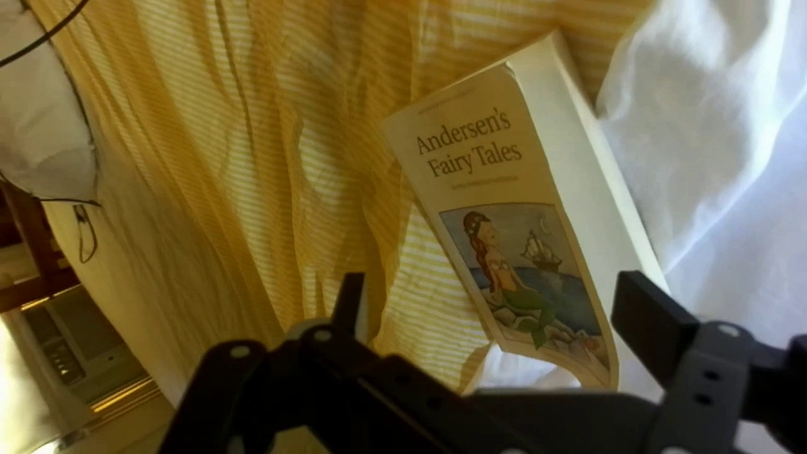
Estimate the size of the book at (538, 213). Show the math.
Real span: about 17.8 cm
Edges: (468, 75), (619, 373)
Span in pixels = sqrt((619 - 468)^2 + (373 - 75)^2) = 334 px
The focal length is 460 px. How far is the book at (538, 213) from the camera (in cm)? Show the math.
Distance = focal length * real span / span in pixels = 460 * 17.8 / 334 = 24.5 cm
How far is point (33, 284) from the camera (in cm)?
181.0
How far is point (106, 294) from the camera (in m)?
1.546
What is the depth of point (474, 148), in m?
0.259
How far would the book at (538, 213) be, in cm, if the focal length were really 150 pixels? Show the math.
Distance = focal length * real span / span in pixels = 150 * 17.8 / 334 = 8.0 cm
